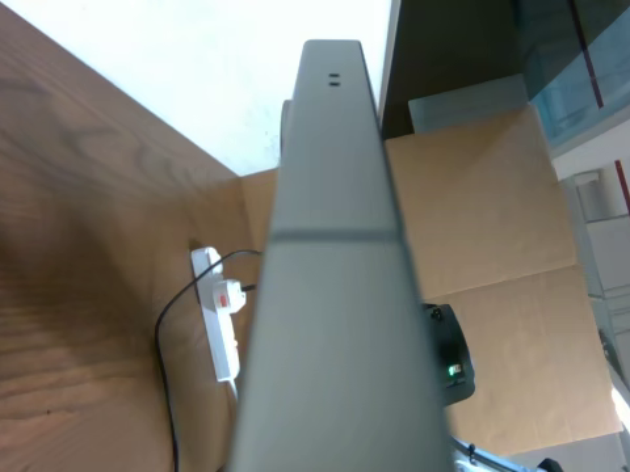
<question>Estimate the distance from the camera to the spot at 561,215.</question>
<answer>101.8 centimeters or so.</answer>
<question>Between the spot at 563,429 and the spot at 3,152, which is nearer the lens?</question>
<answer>the spot at 3,152</answer>
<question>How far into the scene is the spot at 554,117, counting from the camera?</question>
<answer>Around 323.4 centimeters.</answer>
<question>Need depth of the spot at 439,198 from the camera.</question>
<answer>I'd say 107.3 centimeters.</answer>
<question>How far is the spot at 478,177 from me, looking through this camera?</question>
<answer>Estimated at 105.8 centimeters.</answer>
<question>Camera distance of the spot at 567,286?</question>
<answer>The camera is 100.8 centimeters from the spot at 567,286.</answer>
